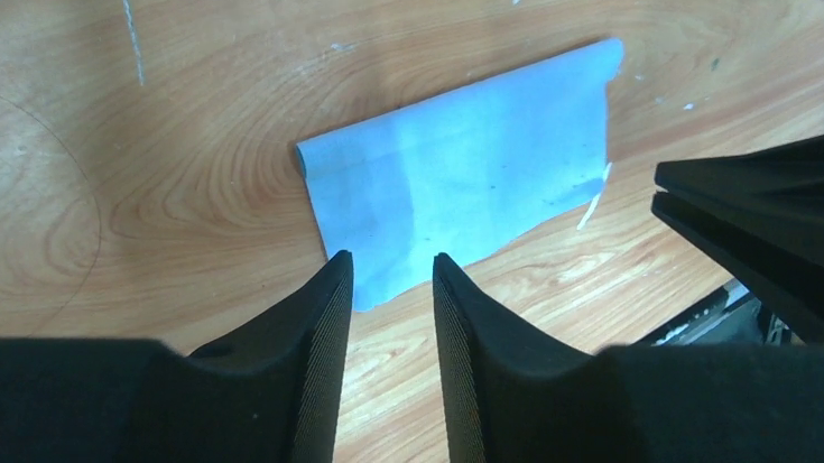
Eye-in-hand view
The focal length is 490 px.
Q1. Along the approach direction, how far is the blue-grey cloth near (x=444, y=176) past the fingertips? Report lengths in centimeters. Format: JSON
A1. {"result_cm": 3.7}

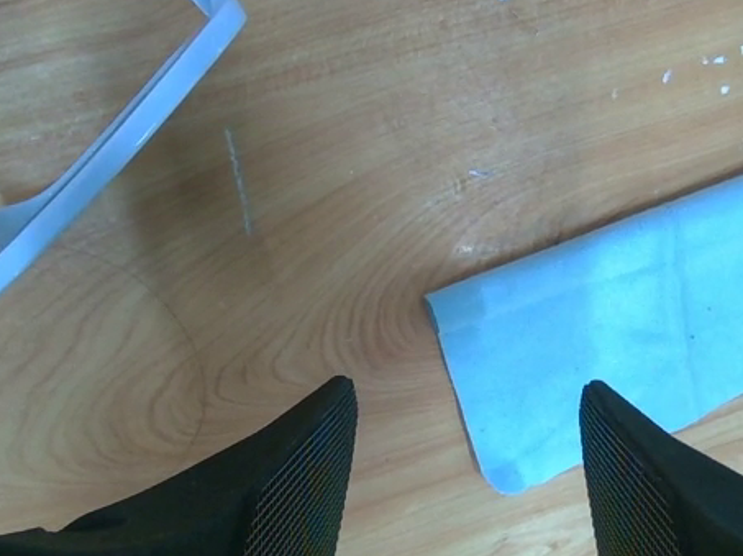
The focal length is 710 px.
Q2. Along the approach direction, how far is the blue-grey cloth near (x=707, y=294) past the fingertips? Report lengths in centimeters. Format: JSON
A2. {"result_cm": 5.0}

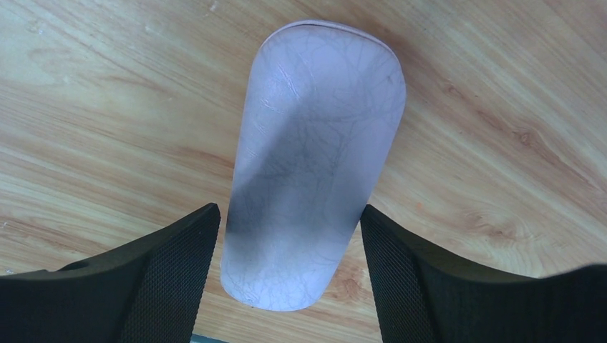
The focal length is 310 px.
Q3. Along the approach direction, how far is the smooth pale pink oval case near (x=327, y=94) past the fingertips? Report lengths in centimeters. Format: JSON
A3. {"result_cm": 0.8}

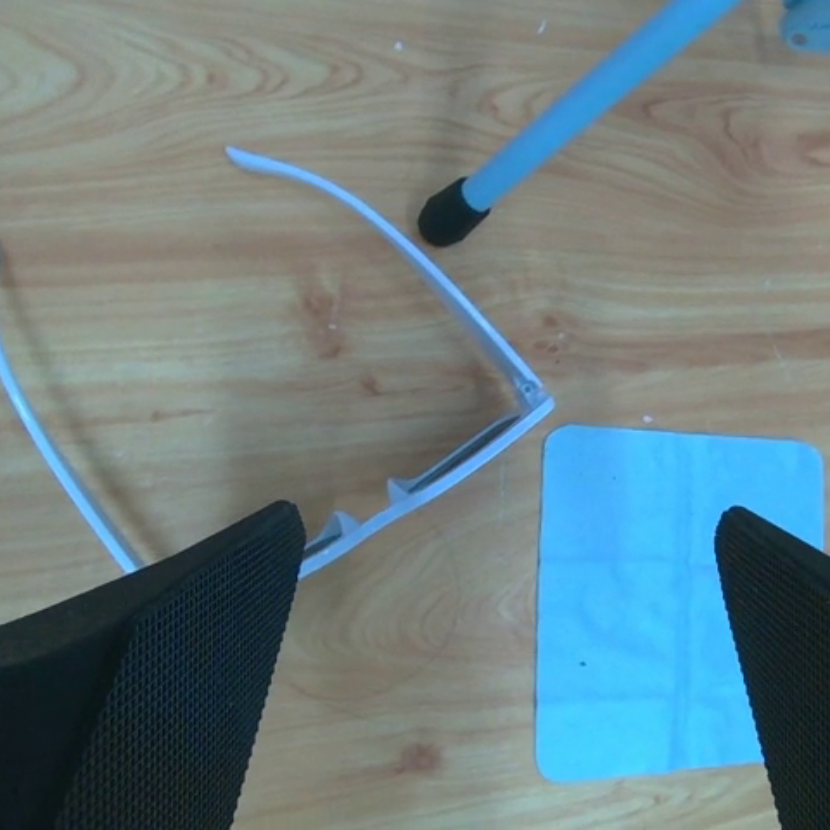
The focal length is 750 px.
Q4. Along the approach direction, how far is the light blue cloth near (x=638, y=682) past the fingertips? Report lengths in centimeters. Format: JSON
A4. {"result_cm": 3.4}

